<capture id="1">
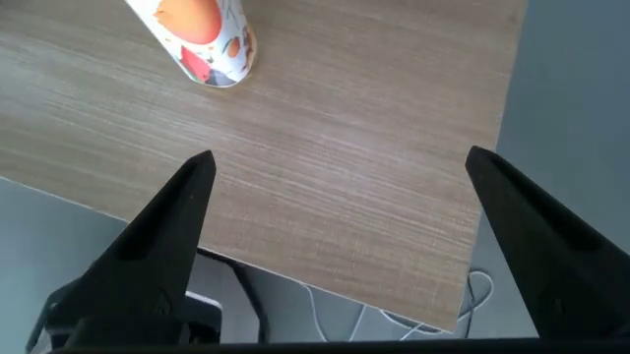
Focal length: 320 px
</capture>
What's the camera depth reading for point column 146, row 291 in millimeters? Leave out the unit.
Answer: 69
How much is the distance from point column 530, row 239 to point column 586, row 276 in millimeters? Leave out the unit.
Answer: 18
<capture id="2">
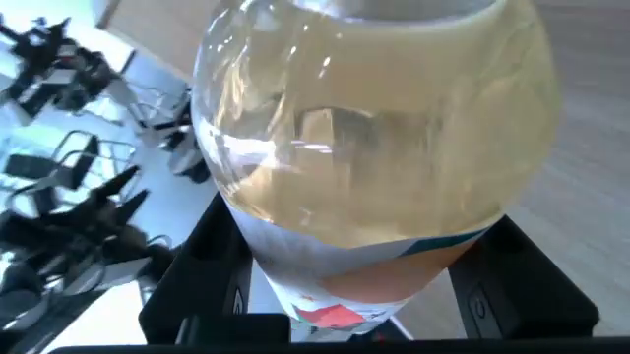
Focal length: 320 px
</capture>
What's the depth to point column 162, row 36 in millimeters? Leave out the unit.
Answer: 835
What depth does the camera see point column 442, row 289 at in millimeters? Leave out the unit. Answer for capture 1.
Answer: 262
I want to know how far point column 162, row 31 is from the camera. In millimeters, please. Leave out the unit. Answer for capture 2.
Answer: 832
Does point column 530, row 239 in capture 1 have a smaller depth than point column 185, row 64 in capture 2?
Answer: Yes
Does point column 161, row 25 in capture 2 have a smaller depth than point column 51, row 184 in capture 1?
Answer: No
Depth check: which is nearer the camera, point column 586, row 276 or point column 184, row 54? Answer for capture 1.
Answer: point column 586, row 276
